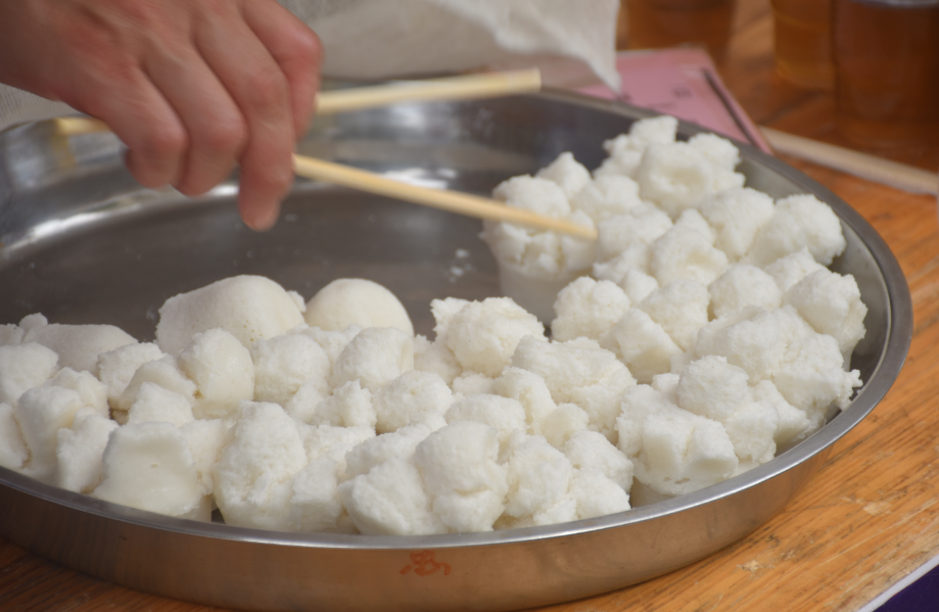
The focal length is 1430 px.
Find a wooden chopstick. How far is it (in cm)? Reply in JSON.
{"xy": [403, 188], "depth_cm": 50.6}
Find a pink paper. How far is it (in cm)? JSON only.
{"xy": [682, 91], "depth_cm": 68.5}
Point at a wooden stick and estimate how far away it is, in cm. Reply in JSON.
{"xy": [381, 94], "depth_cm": 53.3}
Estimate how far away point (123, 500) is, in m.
0.412
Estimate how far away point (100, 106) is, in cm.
42.5
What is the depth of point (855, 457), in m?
0.472
